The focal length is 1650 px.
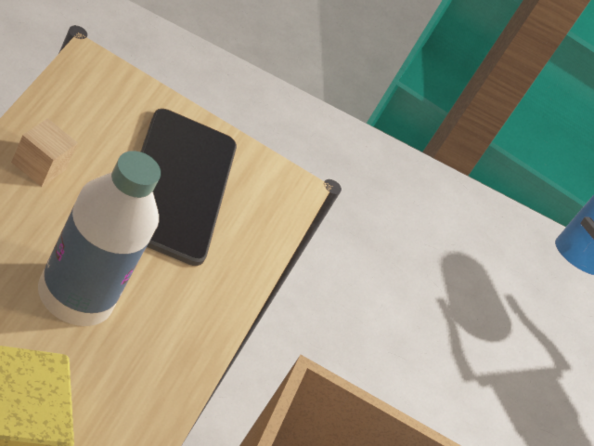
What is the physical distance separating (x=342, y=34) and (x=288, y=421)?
78.02 inches

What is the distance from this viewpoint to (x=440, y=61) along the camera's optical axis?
3009 mm

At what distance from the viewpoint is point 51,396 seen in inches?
42.24

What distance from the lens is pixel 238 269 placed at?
126.4cm

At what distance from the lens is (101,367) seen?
114.8 centimetres

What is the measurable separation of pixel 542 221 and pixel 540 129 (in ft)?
2.918

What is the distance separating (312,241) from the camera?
76.04 inches

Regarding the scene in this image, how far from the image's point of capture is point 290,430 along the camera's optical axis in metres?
1.544

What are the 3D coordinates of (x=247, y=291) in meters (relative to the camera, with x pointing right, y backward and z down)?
(-0.038, -1.253, 0.052)

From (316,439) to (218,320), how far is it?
0.352 m

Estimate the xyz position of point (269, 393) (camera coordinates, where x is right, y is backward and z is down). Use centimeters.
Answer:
(-2.9, -174.9, 18.0)

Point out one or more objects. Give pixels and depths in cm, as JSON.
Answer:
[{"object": "bottle", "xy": [101, 242], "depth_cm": 110.4}]

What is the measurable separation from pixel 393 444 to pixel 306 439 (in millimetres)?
86

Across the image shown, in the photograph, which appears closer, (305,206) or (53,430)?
(53,430)

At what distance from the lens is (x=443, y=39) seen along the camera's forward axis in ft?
9.892

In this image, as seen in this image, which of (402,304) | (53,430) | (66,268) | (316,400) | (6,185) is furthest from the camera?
(402,304)

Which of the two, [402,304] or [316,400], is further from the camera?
[402,304]

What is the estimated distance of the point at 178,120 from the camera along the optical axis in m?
1.337
